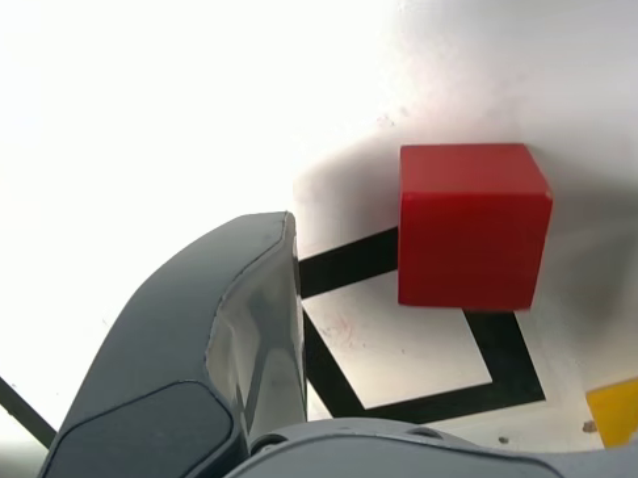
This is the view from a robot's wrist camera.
Question: Distance of pixel 348,254 from the lens (inches)? Reply in plain English.
Answer: Approximately 8.0 in.

Question: Now determine: pixel 1,390 or pixel 200,472, which is farther from the camera? Reply in plain English.
Answer: Pixel 1,390 lies farther out.

Question: depth from camera for pixel 79,342
In inches, please. Reply in plain English.
Answer: Roughly 9.9 in.

Question: Please tell me the depth of pixel 310,3 as seen from the camera. In inches, please. Reply in plain English.
Answer: Pixel 310,3 sits about 6.3 in away.

Question: Which object lies further away from the lens, pixel 45,288 or pixel 172,179? Reply in plain English.
Answer: Pixel 45,288 is farther.

Question: Estimate the real-world distance between pixel 79,342 and pixel 310,3. In inches, please. Reply in plain English.
Answer: Somewhere around 7.7 in.

